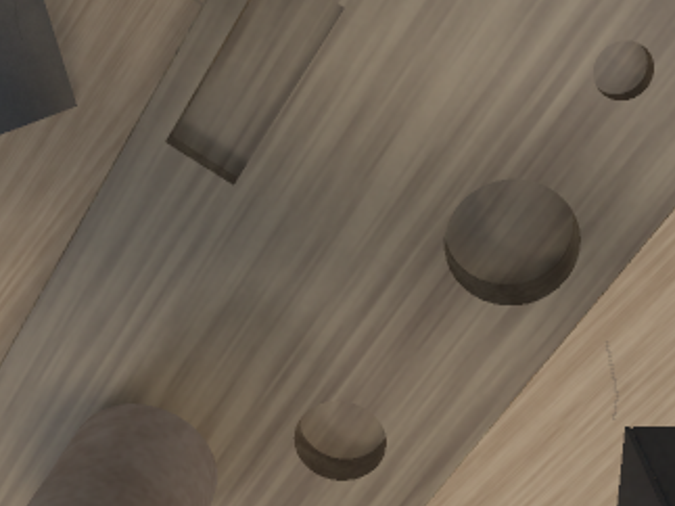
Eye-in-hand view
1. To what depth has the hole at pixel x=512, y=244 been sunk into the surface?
About 10 mm.
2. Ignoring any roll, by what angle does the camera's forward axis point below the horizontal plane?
About 68°.
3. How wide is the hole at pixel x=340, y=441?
About 19 mm.
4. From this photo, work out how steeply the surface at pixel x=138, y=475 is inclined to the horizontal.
About 90°.
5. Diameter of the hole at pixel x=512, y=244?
About 25 mm.
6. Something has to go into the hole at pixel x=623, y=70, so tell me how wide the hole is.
About 10 mm.
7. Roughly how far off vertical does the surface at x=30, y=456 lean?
About 90°.
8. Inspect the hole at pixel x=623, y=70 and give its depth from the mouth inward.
About 6 mm.
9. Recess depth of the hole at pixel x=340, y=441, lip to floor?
About 8 mm.
